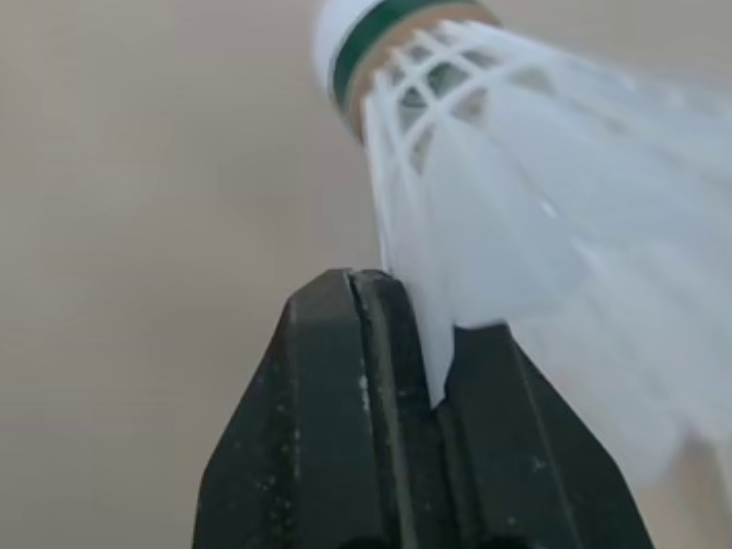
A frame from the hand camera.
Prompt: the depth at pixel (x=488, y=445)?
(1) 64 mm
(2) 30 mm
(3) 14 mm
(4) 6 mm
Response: (1)

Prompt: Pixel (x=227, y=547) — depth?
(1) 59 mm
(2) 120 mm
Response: (1)

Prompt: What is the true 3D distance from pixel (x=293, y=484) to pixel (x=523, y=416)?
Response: 20 mm.

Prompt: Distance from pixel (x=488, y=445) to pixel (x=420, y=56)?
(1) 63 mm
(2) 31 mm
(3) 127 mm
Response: (1)

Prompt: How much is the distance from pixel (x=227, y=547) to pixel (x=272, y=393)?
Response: 14 mm.

